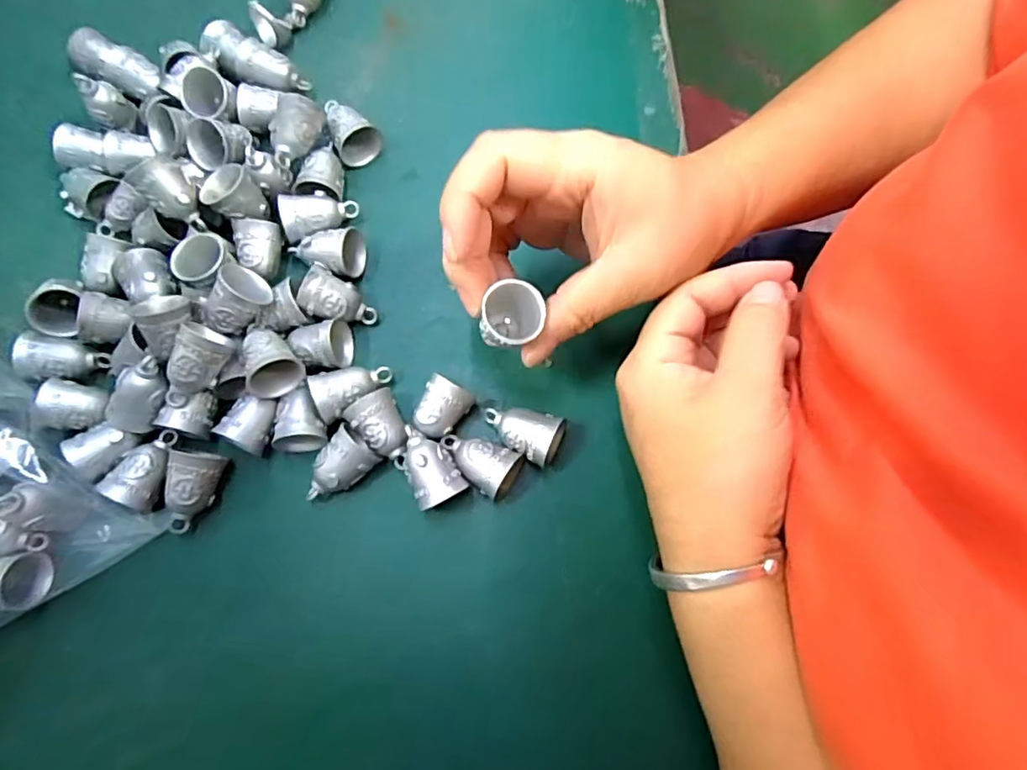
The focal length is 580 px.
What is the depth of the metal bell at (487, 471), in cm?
26.8
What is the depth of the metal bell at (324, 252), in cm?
29.5
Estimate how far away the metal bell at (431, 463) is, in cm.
26.6
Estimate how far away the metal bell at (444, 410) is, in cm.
27.3
